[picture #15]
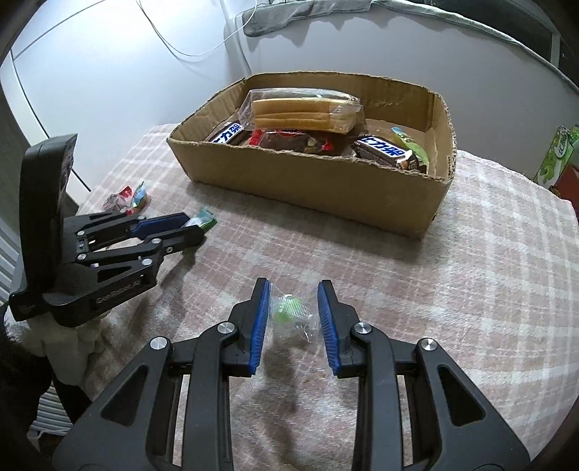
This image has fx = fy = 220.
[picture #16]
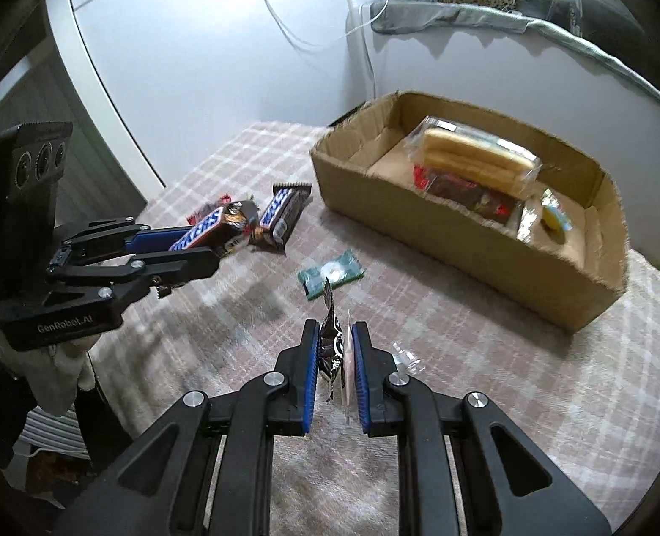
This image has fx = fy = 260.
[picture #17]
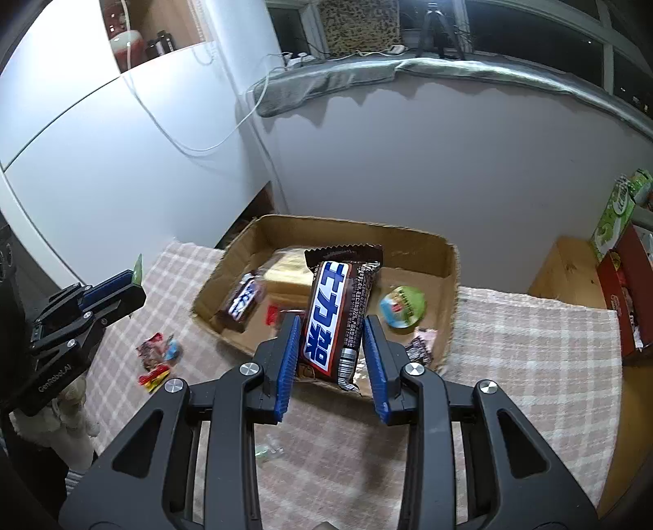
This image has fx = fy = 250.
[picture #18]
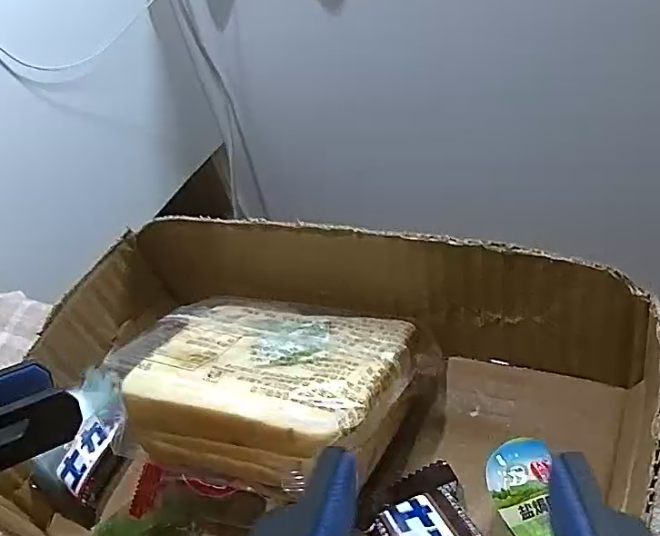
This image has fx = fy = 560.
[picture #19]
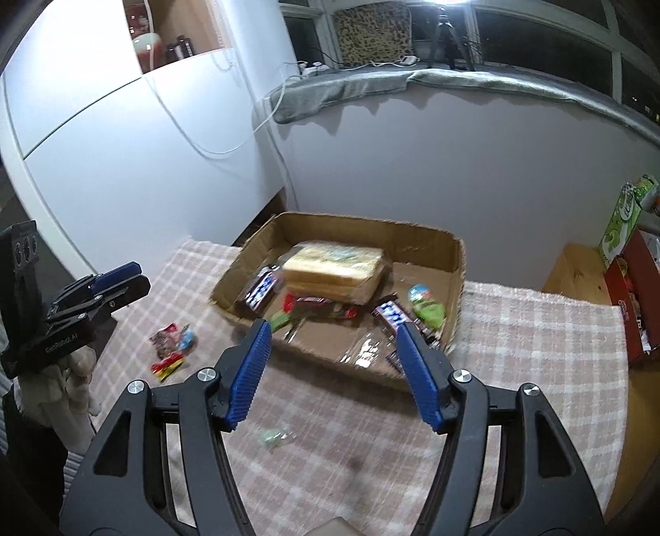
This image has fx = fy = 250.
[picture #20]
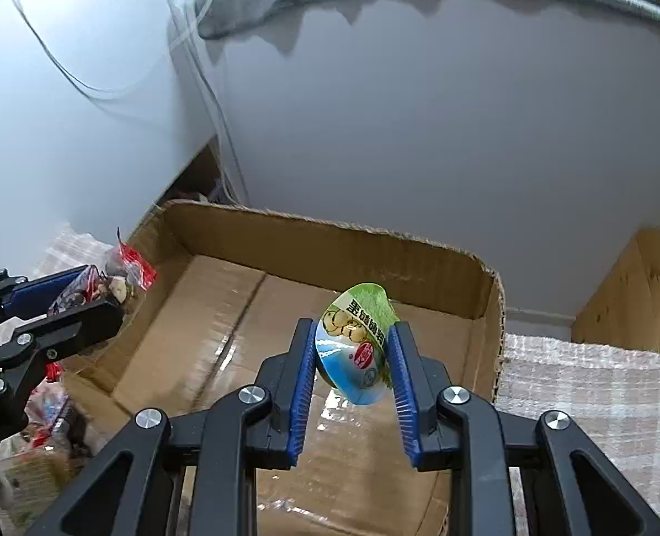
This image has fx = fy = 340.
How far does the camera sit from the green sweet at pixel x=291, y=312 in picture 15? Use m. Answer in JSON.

{"answer_m": 0.113}

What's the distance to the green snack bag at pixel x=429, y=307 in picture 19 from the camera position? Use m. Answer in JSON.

{"answer_m": 0.238}

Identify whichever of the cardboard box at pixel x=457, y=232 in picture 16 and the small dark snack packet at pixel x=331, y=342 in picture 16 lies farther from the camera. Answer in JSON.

{"answer": "cardboard box"}

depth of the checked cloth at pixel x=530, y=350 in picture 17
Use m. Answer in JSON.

{"answer_m": 0.185}

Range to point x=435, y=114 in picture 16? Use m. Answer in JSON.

{"answer_m": 0.238}

